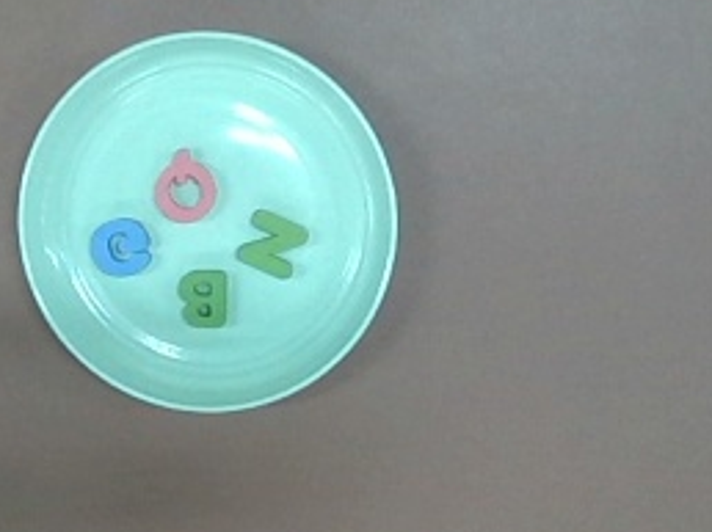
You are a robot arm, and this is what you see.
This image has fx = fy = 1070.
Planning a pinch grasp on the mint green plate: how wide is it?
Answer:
19.8 centimetres
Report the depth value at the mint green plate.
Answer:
57.7 centimetres
